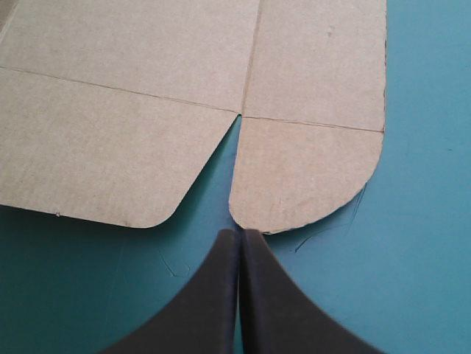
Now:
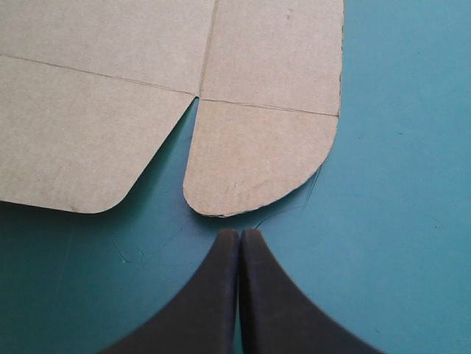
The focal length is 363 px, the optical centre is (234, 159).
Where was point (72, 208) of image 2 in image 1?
[125, 223]
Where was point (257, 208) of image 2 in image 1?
[303, 225]
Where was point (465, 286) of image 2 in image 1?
out of view
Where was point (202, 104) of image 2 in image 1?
[245, 121]
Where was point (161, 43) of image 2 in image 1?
[206, 64]
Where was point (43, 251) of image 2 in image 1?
[97, 263]
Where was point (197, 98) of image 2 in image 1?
[240, 116]
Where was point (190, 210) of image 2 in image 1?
[236, 227]
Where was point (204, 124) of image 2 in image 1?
[248, 141]
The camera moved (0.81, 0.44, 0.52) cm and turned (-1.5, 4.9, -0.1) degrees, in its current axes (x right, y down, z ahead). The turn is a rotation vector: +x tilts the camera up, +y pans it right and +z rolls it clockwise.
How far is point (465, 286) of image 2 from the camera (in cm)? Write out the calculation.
Same point in image 1: out of view, so can't triangulate
Estimated depth ≈ 20.5 cm
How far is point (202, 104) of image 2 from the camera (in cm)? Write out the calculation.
Same point in image 1: (245, 121)
Lens distortion: small
Corrected for the turn = (245, 121) rotated by (1.5, -4.9, 0.1) degrees = (214, 111)
Parallax in x = 214 - 202 = 12 px
Pixels from centre = 214 - 234 = -20 px
Depth = (focal length * move right - pixels from centre * move ahead) / parallax = (363 * 0.81 - (-20) * 0.52) / 12 = (294.03 - (-10.4)) / 12 = 304.43 / 12 = 25.4 cm
